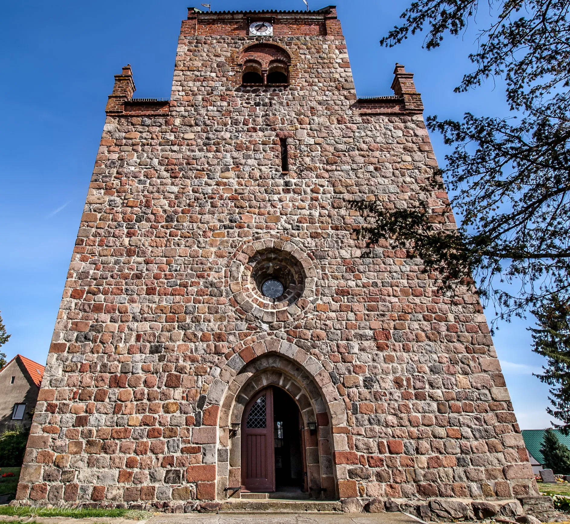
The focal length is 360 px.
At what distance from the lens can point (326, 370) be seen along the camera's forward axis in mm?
6371

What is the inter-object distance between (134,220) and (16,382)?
1678 centimetres

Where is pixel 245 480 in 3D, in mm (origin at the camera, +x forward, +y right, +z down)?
(6160, -675, 3743)

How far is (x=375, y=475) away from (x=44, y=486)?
5163 mm

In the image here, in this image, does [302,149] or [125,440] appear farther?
[302,149]

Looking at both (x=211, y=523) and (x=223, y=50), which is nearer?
(x=211, y=523)

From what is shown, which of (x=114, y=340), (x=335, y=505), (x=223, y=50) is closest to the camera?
(x=335, y=505)

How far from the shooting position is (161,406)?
6059 mm

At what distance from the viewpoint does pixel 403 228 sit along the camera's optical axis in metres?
5.24

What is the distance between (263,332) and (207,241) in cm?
224

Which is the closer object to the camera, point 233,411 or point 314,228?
point 233,411

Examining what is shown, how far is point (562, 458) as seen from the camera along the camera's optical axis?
17266 millimetres

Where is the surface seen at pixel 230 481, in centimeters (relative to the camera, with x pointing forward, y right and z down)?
(588, -89, 359)

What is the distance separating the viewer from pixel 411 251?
735 centimetres

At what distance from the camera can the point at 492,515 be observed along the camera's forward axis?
17.1 feet

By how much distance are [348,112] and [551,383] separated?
16546 millimetres

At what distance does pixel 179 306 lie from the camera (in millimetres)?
6805

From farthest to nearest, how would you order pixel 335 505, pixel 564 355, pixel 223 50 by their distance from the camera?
pixel 564 355
pixel 223 50
pixel 335 505

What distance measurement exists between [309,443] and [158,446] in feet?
8.24

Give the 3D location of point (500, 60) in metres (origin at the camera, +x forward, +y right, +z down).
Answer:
(4.64, 2.79, -2.61)

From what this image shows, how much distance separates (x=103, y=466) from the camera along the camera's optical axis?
568 cm

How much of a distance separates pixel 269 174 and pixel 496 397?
6236 mm

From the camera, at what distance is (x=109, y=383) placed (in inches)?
245
